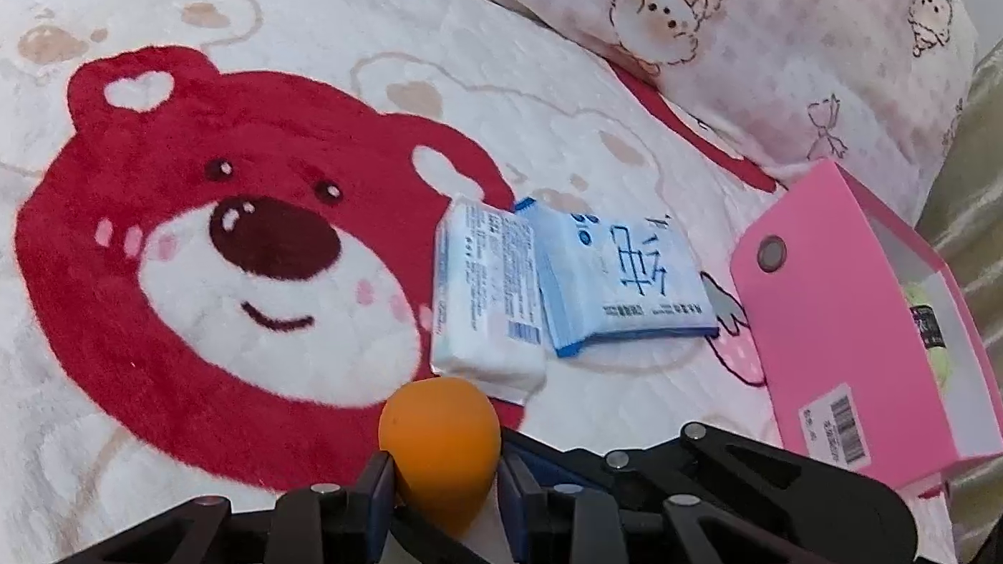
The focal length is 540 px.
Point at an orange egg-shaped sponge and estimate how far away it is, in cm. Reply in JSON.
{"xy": [437, 424], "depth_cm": 15.1}
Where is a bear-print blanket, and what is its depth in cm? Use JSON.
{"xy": [159, 185], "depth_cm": 19.4}
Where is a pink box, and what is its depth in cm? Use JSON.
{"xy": [848, 298], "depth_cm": 24.0}
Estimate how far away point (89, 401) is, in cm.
14.3
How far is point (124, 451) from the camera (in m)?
0.14
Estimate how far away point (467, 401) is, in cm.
15.7
